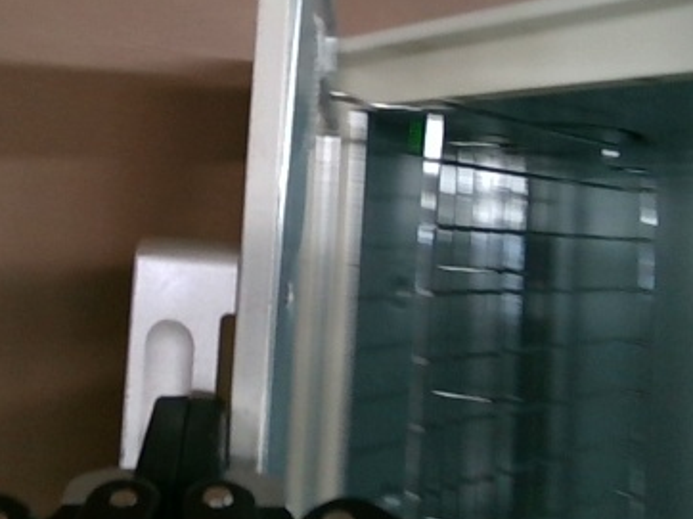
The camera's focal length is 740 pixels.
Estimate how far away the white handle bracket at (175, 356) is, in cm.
17.3
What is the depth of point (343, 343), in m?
0.298
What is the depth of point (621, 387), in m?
0.363
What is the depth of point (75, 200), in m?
0.281
